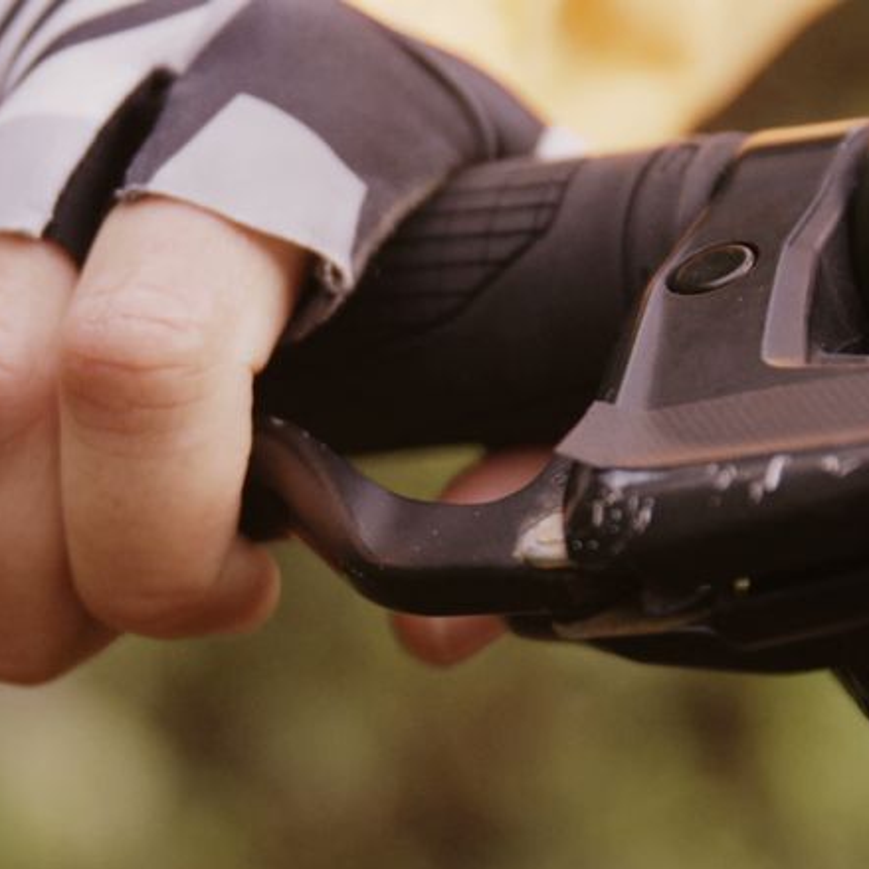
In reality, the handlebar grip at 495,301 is 3 centimeters wide.
